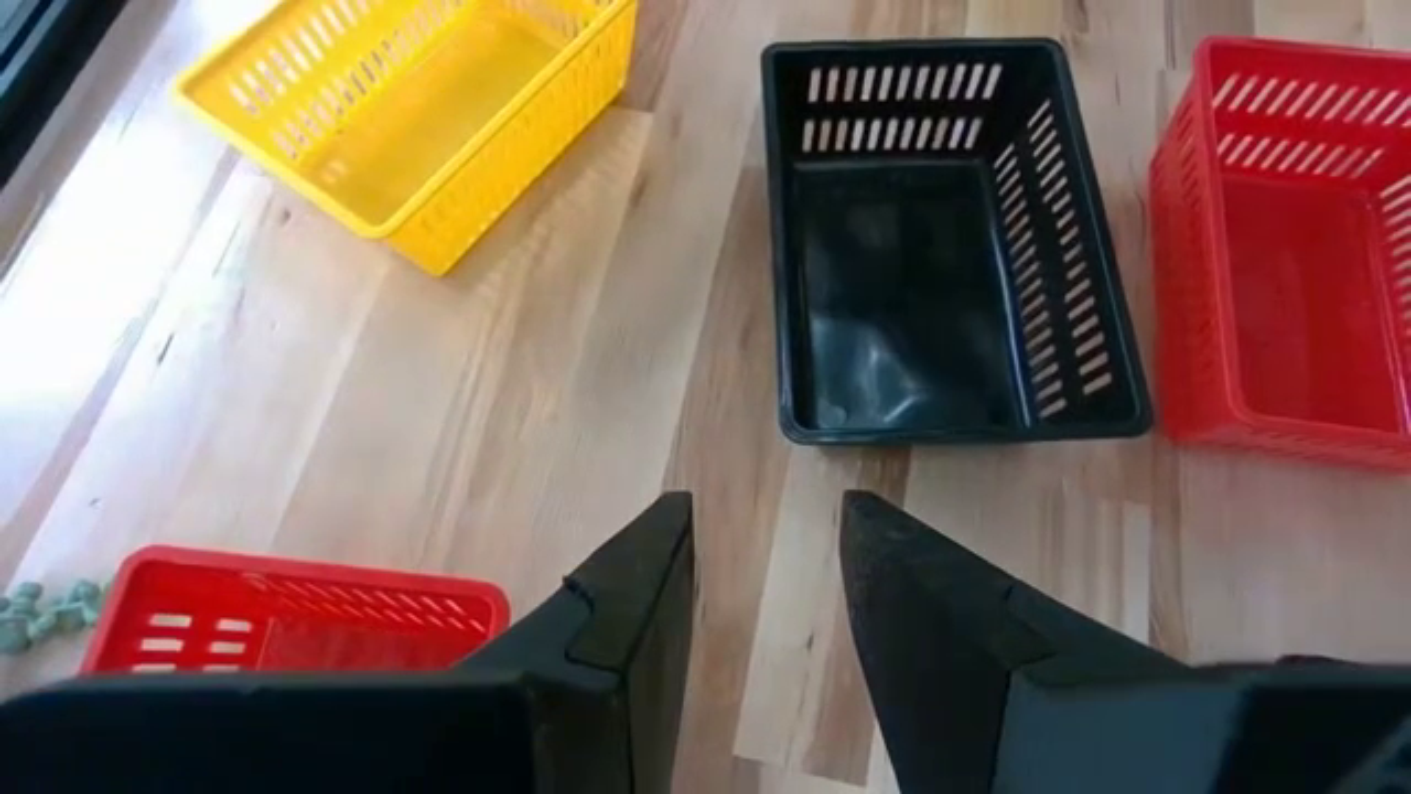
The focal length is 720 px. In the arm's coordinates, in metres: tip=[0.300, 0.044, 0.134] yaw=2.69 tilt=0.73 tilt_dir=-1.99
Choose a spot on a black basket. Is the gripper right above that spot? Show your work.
Black basket: at (957, 340)
Where the gripper would land: (752, 619)
Error right in the picture ≈ 0.084 m
Error up in the picture ≈ 0.106 m
Picture right, in the arm's axes = (cos(yaw), sin(yaw)) = (cos(2.69), sin(2.69)) = (-0.900, 0.436)
Picture up, in the arm's axes = (-sin(yaw), cos(yaw)) = (-0.436, -0.900)
Move = error right × picture right + error up × picture up = 0.084 × (-0.900, 0.436) + 0.106 × (-0.436, -0.900) = (-0.122, -0.059) m
Goal = tip + move = (0.300, 0.044) + (-0.122, -0.059) = (0.178, -0.015) m
Distance to move = √((-0.122)² + (-0.059)²) = 0.136 m
Lined up (within 0.02 m)? 0.136 ≥ 0.02, so no
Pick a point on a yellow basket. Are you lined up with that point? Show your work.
Yellow basket: at (404, 102)
Where the gripper would land: (752, 619)
Error right in the picture ≈ -0.156 m
Error up in the picture ≈ 0.229 m
Picture right, in the arm's axes = (cos(yaw), sin(yaw)) = (cos(2.69), sin(2.69)) = (-0.900, 0.436)
Picture up, in the arm's axes = (-sin(yaw), cos(yaw)) = (-0.436, -0.900)
Move = error right × picture right + error up × picture up = -0.156 × (-0.900, 0.436) + 0.229 × (-0.436, -0.900) = (0.041, -0.274) m
Goal = tip + move = (0.300, 0.044) + (0.041, -0.274) = (0.341, -0.230) m
Distance to move = √(0.041² + (-0.274)²) = 0.277 m
Lined up (within 0.02 m)? 0.277 ≥ 0.02, so no
